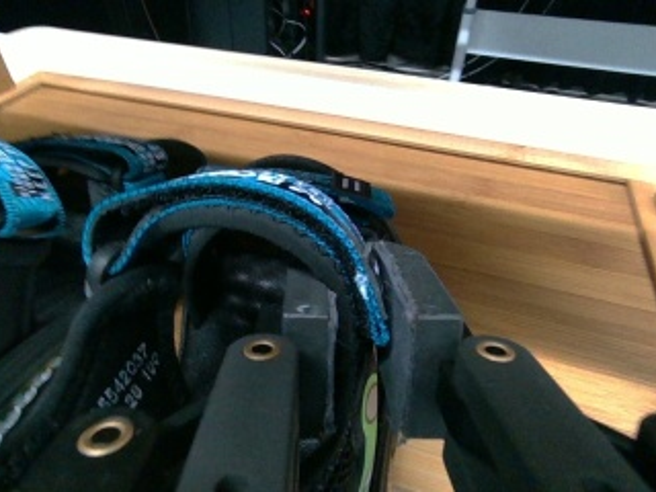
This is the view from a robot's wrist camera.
- Which is nearest the camera out of pixel x=634, y=29 and pixel x=560, y=265?
- pixel x=560, y=265
- What's the range from the camera to pixel x=464, y=230?
- 23.0 cm
- farther from camera: pixel x=572, y=312 or pixel x=316, y=91?
- pixel x=316, y=91
- What's the z-distance of pixel x=234, y=382 from the camera?
- 6.1 cm
- Please report the distance between the lens and pixel x=339, y=329.
- 8.3 cm
- Any idea how far pixel x=572, y=312 is from pixel x=234, y=382?
- 17.5 cm
